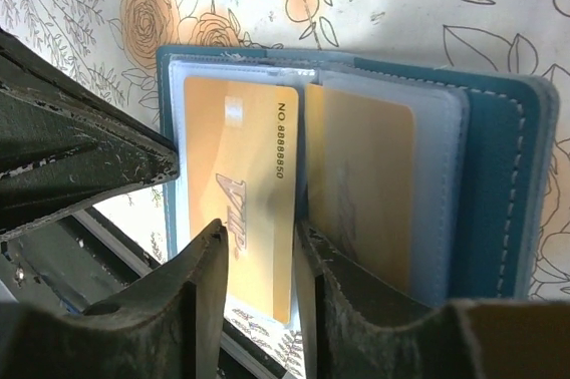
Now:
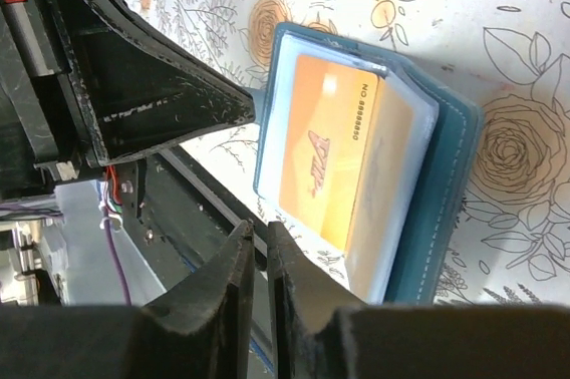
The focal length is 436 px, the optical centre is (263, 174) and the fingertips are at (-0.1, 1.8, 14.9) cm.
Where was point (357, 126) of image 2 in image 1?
[280, 160]
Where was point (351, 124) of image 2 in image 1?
[272, 158]
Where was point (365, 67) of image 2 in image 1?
[283, 78]
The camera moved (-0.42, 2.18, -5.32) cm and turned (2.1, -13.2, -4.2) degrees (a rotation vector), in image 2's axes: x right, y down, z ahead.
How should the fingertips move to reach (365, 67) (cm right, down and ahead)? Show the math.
Same point in image 1: (283, 78)
Lens distortion: small
With the camera's turn undone = (283, 78) rotated by (-2.1, 13.2, 4.2) degrees = (393, 97)
Shift in y = 97 - 67 = 30 px
Pixels from centre = 97 - 174 = -77 px
Depth = (focal length × move down - pixels from centre × move ahead) / shift = (436 × 2.18 - (-77) × (-5.32)) / 30 = (950.48 - 409.64) / 30 = 540.84 / 30 = 18.0 cm
Right of the camera = (x - centre x) × depth / focal length = (365 - 263) × 18.0 / 436 = 4.2 cm
Down from the camera = (y - centre y) × depth / focal length = (67 - 174) × 18.0 / 436 = -4.4 cm
From the fingertips = (right, down, depth) - fingertips = (4.2, -4.4, 18.0) - (-0.1, 1.8, 14.9) = (4.3, -6.2, 3.1) cm
Is that point where the fingertips would close? no
